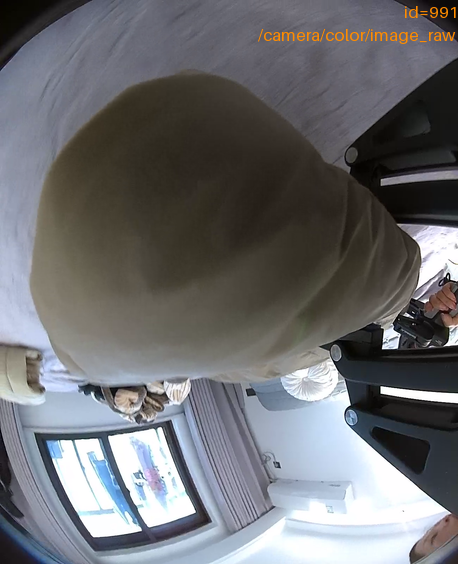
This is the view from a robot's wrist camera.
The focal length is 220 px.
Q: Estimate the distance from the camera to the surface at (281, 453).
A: About 1.64 metres
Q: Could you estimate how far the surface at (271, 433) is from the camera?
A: About 1.78 metres
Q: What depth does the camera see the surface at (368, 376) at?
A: About 0.06 metres
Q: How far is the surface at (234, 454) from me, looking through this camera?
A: About 1.62 metres
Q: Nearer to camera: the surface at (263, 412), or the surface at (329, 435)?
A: The surface at (329, 435)
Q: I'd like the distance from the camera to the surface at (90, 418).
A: About 1.22 metres
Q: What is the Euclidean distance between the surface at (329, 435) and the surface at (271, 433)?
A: About 0.63 metres
